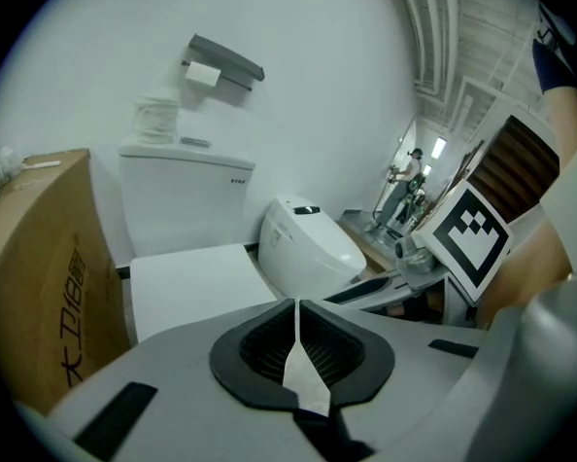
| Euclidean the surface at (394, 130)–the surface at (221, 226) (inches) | 93.5 |
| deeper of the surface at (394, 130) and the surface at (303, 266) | surface at (394, 130) |
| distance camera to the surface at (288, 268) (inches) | 32.1 |
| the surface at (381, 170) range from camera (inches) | 77.6 |
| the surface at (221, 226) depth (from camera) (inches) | 18.2 |
